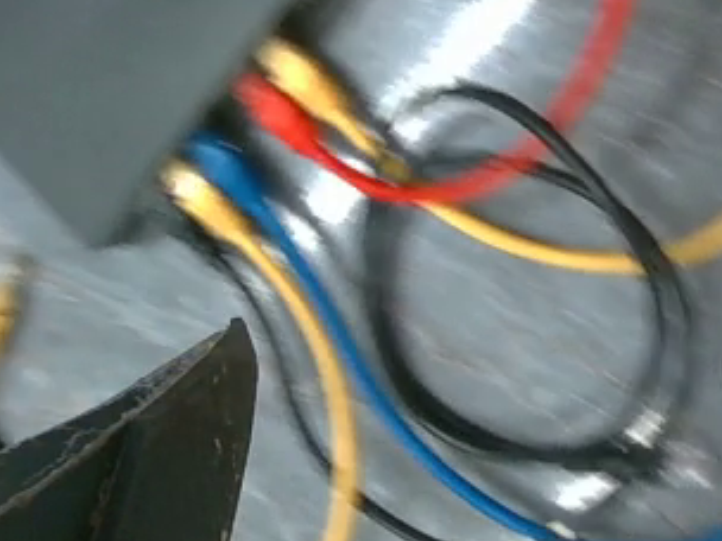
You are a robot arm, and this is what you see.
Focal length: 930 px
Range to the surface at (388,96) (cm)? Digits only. 33.0
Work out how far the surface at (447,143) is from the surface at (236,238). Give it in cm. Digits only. 8.4
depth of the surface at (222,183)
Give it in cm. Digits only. 34.0
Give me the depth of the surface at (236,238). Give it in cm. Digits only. 34.4
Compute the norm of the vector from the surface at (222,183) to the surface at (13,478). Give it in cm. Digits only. 25.0
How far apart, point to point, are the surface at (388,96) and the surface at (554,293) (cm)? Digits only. 9.1
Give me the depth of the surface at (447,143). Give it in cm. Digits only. 32.3
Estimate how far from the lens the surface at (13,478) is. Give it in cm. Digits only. 9.6
